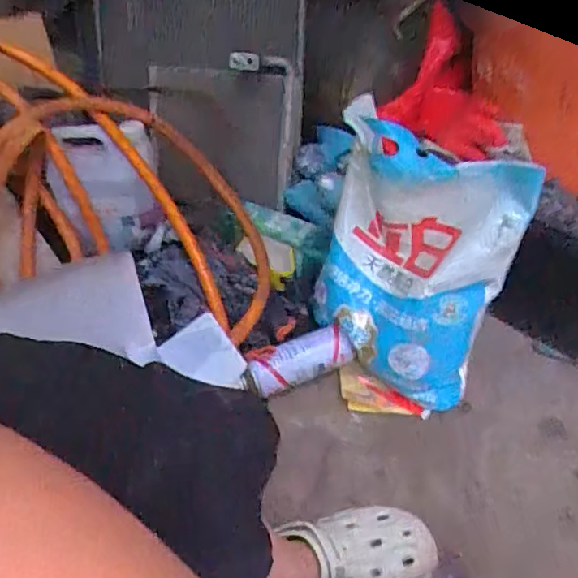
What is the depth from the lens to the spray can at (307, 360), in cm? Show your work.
Edge pixels: (246, 382), (348, 339)
Actual span across the view ≈ 16.0 cm
Apparent span = √((348 − 246)² + (382 − 339)²) = 111 px
Focal length ≈ 590 px
Depth = focal length × actual span ÷ apparent span = 590 × 16.0 ÷ 111 = 85.0 cm
